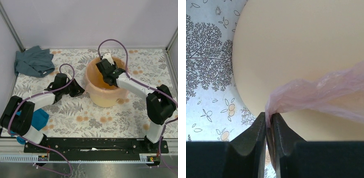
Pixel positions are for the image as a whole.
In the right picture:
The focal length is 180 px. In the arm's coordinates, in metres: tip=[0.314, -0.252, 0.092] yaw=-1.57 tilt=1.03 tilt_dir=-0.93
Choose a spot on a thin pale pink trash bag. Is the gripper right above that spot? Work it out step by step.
Thin pale pink trash bag: pixel (362, 85)
Going straight down, the gripper lands at: (212, 94)
Gap right in the picture: about 0.026 m
Gap up in the picture: about 0.030 m
Picture right, in the arm's axes = (cos(yaw), sin(yaw)) = (cos(-1.57), sin(-1.57)) = (0.001, -1.000)
Picture up, in the arm's axes = (-sin(yaw), cos(yaw)) = (1.000, 0.001)
Move = gap right * picture right + gap up * picture up = 0.026 * (0.001, -1.000) + 0.030 * (1.000, 0.001) = (0.030, -0.026) m
Target = tip + move = (0.314, -0.252) + (0.030, -0.026) = (0.344, -0.278) m
Distance to move = sqrt(0.030^2 + (-0.026)^2) = 0.040 m
Lined up (within 0.02 m)? 0.040 >= 0.02, so no
